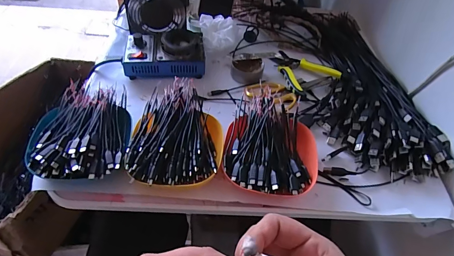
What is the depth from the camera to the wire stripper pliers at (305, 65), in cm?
62.3
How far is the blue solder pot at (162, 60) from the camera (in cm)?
60.8
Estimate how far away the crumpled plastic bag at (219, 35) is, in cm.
66.8
